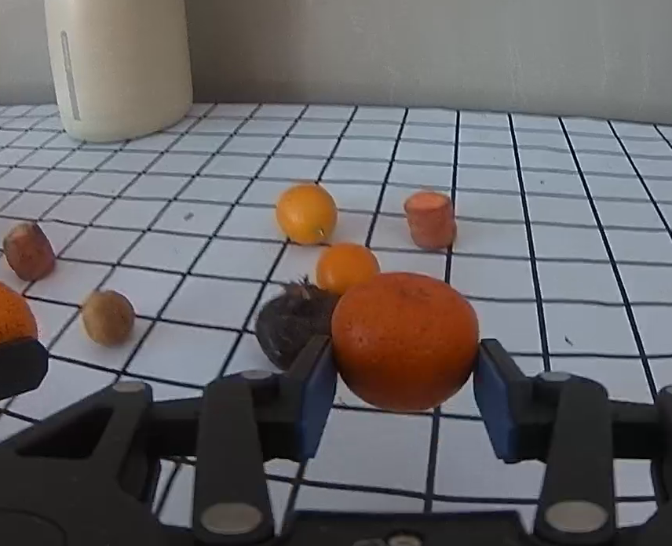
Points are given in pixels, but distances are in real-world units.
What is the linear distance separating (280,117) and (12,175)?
0.249 m

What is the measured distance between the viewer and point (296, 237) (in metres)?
0.329

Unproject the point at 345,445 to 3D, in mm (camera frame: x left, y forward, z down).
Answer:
(-3, 218, 66)

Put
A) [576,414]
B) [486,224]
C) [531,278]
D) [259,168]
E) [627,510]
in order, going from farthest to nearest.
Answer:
[259,168] > [486,224] > [531,278] > [627,510] > [576,414]

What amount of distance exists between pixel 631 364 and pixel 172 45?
0.437 meters

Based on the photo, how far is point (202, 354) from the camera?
0.264 metres

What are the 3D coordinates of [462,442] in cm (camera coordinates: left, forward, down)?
(-4.7, 21.4, 6.5)

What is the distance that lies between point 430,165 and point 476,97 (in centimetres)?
15.6

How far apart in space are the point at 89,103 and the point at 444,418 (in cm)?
40.2

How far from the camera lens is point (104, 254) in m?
0.338

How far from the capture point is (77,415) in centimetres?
8.4

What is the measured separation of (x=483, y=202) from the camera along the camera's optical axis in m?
0.370

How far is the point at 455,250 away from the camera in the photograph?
1.063 ft

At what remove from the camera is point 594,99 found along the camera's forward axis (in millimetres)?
504

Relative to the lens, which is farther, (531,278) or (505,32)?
(505,32)

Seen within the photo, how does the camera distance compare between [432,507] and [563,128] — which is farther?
[563,128]

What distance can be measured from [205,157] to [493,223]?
233 mm

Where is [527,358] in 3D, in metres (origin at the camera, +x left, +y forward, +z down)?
(-0.084, 0.249, 0.039)

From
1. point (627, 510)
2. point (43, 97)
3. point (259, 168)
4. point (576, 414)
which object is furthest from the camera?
point (43, 97)

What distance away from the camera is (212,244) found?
0.342 metres

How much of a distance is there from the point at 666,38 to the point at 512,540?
1.809 feet

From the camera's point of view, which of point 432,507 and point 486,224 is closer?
point 432,507

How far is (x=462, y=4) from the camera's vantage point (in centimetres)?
48.7
